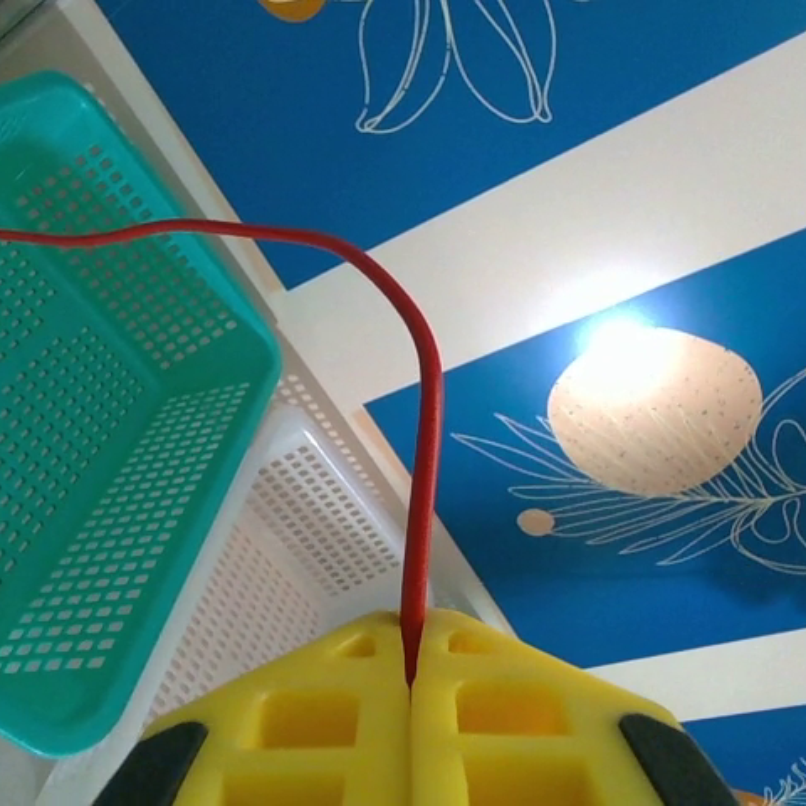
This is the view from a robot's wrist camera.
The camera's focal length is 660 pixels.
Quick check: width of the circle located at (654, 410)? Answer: Around 16.8 cm.
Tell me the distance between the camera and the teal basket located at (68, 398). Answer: Around 47.1 cm.
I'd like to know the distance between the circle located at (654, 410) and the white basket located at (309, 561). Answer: Around 34.1 cm.
